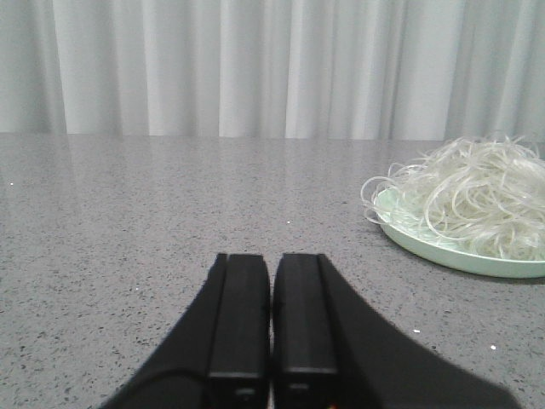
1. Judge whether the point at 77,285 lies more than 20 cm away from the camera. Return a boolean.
True
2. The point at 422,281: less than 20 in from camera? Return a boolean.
True
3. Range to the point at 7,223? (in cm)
Roughly 40.7 cm from the viewpoint.
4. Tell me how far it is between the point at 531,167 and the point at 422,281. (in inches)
Somewhere around 5.2 in.
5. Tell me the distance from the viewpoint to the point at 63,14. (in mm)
730 mm.
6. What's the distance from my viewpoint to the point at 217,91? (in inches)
The depth is 31.0 in.
